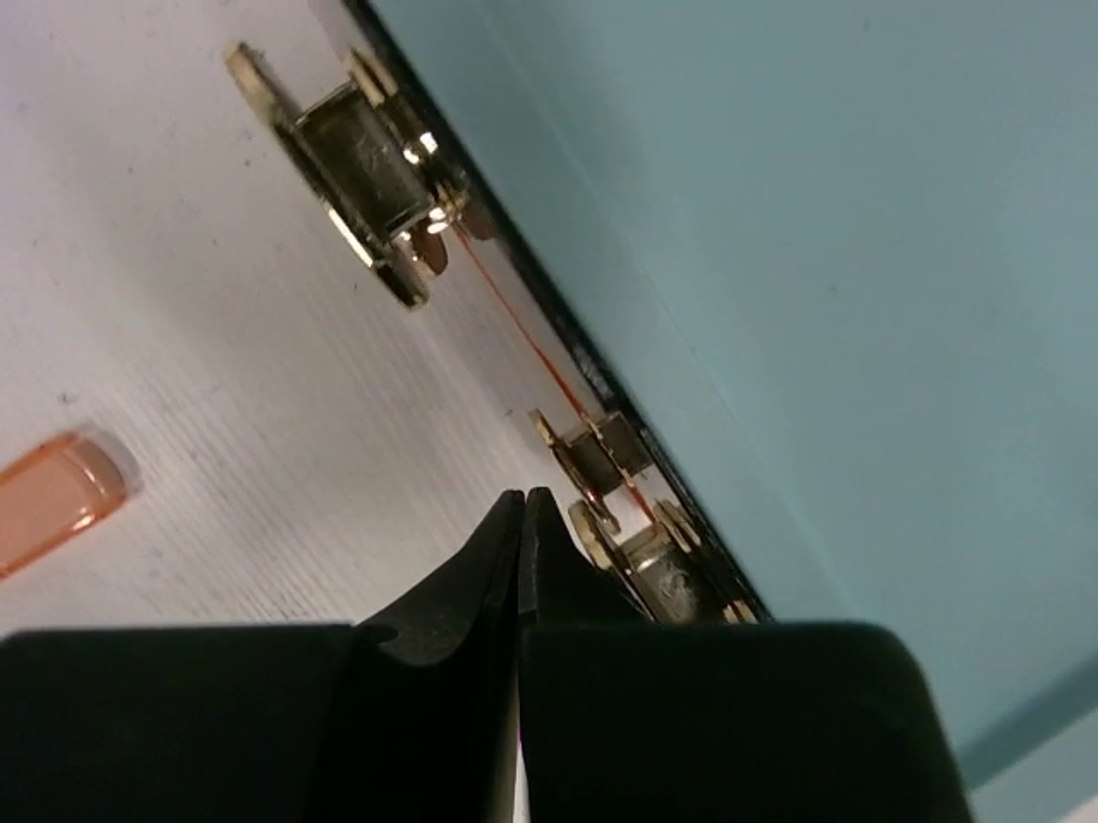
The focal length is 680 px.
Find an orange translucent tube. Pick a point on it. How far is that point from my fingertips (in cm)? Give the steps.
Where the fingertips would meet: pixel (528, 504), depth: about 14.9 cm
Orange translucent tube: pixel (66, 484), depth: about 19.3 cm
Ahead = object depth - fingertip depth = 19.3 - 14.9 = 4.4 cm
Right of the fingertips: about -13.5 cm
Down from the fingertips: about 0.0 cm
Straight-line distance = sqrt(ahead^2 + right^2 + down^2) = sqrt(4.4^2 + (-13.5)^2 + 0.0^2) = 14.2 cm
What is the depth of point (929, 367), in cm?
7.8
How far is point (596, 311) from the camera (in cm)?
6.9
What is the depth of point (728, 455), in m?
0.076
